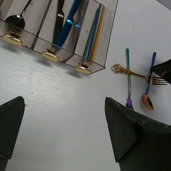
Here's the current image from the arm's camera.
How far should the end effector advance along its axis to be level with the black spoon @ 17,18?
About 225 mm.
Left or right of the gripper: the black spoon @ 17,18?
Left.
